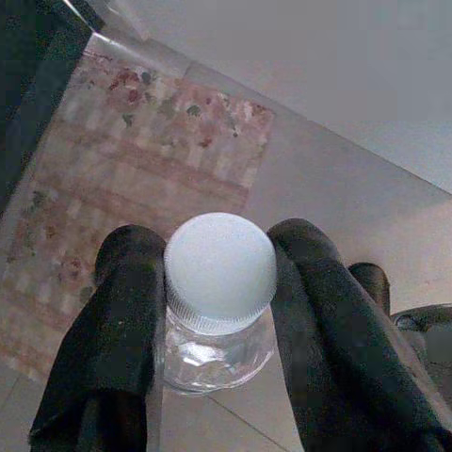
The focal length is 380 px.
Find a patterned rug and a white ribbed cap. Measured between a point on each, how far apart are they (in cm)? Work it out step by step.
Patterned rug: at (152, 150), depth ≈ 70.2 cm
White ribbed cap: at (220, 261), depth ≈ 8.9 cm
Difference in the image plane ≈ 17.1 cm
Depth difference = 70.2 - 8.9 = 61.3 cm
Total distance = √(difference in the image plane² + depth difference²) = √(17.1² + 61.3²) = 63.6 cm
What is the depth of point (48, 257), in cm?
75.2
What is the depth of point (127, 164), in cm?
71.4
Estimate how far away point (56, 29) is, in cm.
65.7
